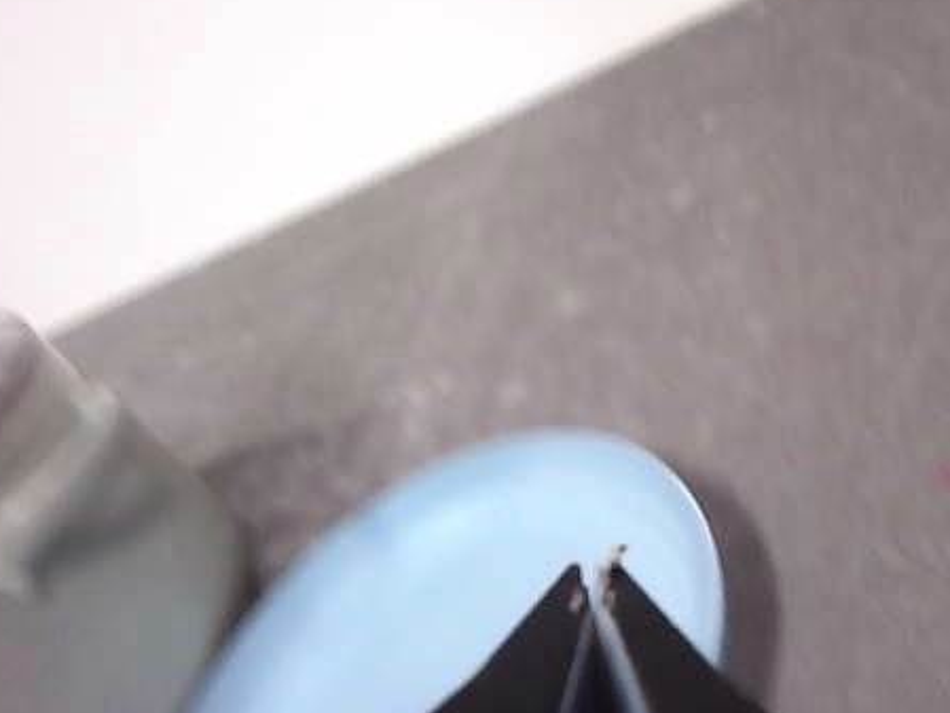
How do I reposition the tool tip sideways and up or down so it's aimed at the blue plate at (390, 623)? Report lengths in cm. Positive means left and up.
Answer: 7.5, -13.1
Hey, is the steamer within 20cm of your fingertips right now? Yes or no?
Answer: No.
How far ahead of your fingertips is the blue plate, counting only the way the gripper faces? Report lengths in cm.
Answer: 18.5
